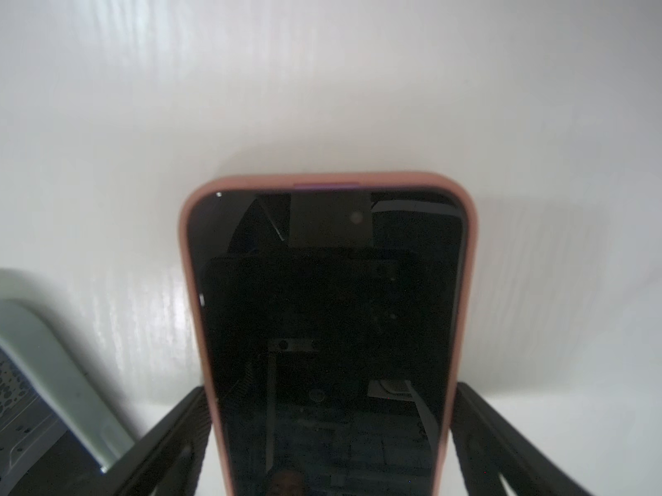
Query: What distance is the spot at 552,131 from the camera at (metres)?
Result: 0.075 metres
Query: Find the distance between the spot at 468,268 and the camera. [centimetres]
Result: 7.4 centimetres
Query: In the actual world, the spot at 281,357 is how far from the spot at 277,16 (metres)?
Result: 0.082 metres
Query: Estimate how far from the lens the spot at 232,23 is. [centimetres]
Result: 6.4 centimetres
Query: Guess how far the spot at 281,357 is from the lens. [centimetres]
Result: 8.1 centimetres
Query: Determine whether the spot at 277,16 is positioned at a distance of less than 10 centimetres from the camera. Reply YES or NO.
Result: YES
